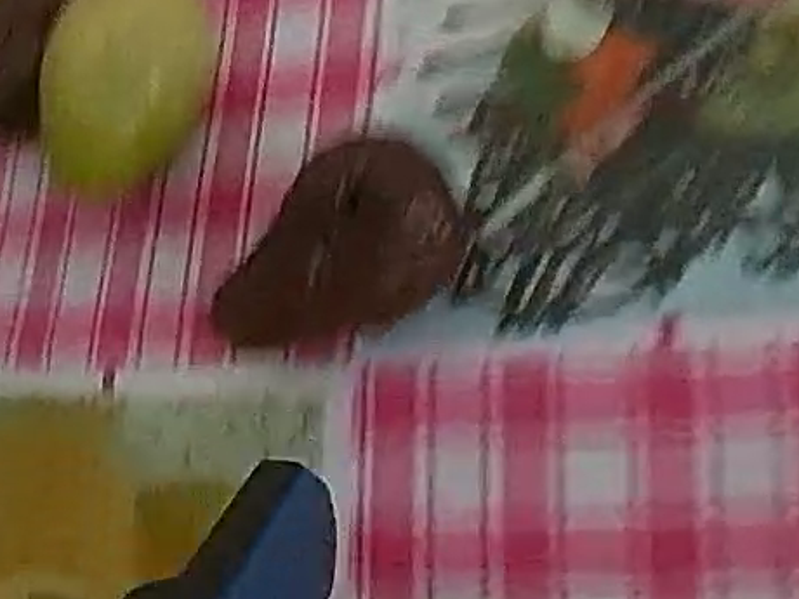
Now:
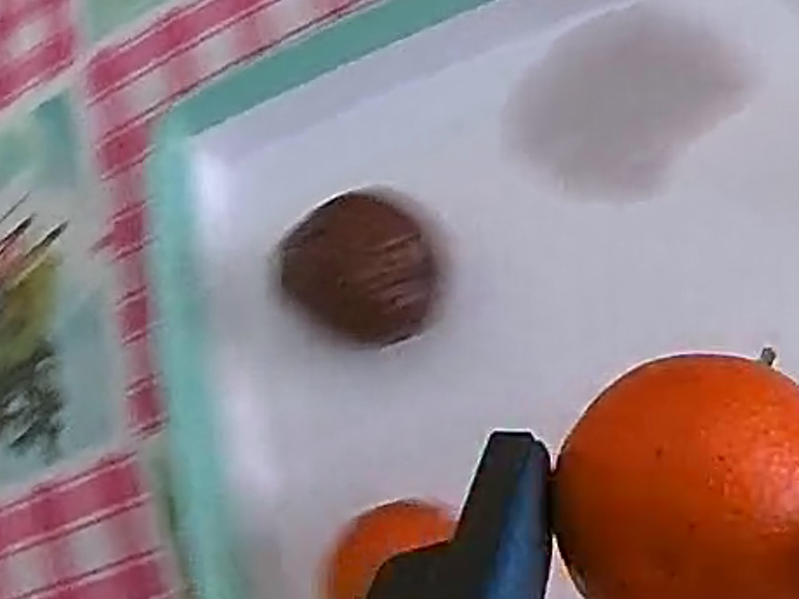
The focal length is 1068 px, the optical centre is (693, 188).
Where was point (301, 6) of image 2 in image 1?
out of view
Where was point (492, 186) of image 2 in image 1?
out of view
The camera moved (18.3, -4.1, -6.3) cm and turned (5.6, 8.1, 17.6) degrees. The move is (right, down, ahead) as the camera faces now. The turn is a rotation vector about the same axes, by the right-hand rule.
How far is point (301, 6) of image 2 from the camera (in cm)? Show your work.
Match in image 1: out of view, so can't triangulate
Estimated depth ≈ 28.5 cm
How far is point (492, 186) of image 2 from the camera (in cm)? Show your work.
Match in image 1: out of view, so can't triangulate
Estimated depth ≈ 25.4 cm
